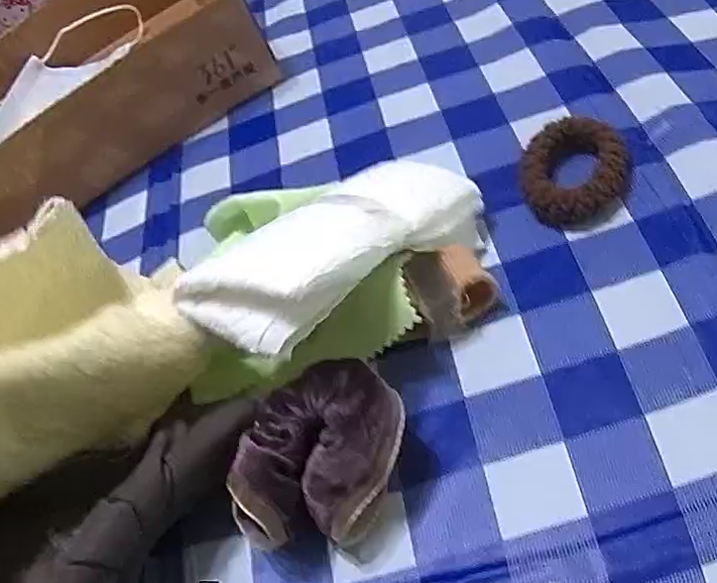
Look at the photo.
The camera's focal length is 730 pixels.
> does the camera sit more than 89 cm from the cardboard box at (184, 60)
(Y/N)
N.
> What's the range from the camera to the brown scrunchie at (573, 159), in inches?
The camera is 12.1 in from the brown scrunchie at (573, 159).
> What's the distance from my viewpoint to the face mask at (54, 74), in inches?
The face mask at (54, 74) sits about 21.2 in away.
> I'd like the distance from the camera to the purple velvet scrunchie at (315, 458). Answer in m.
Roughly 0.222 m.
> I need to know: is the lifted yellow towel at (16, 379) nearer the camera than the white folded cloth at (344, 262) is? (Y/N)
Y.
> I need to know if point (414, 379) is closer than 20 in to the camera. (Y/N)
Y.
